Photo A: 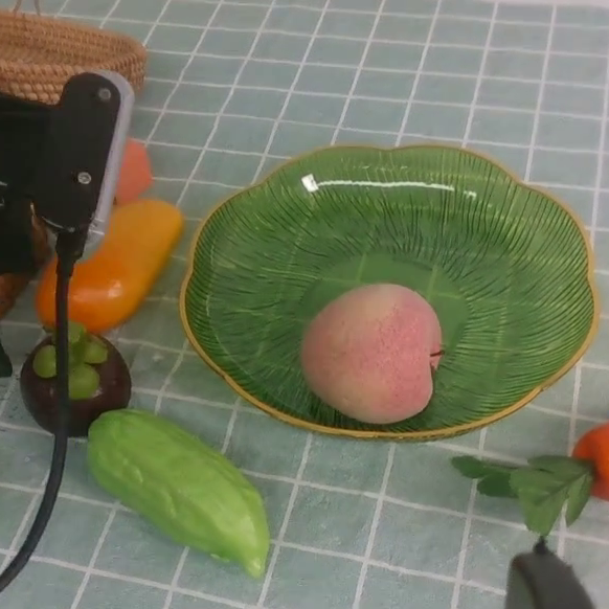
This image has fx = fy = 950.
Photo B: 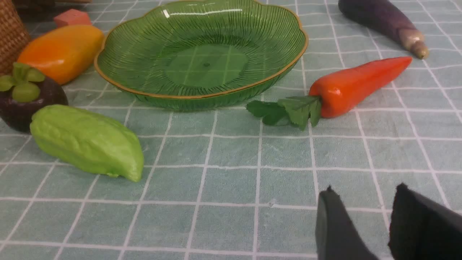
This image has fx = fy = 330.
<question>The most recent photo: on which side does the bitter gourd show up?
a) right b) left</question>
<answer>b) left</answer>
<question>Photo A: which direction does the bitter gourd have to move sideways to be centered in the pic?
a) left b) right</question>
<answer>b) right</answer>
